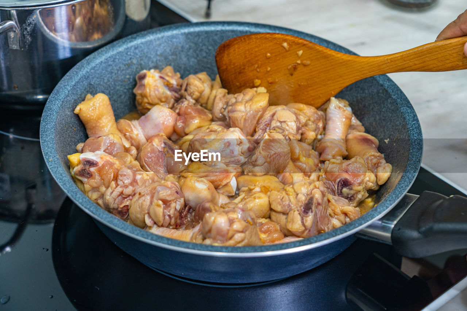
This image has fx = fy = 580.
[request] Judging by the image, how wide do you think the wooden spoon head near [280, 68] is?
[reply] 5.8 cm
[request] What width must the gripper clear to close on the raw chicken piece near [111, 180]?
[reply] 5.2 cm
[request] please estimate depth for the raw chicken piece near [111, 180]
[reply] 40.3 cm
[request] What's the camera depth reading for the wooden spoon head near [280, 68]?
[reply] 48.0 cm
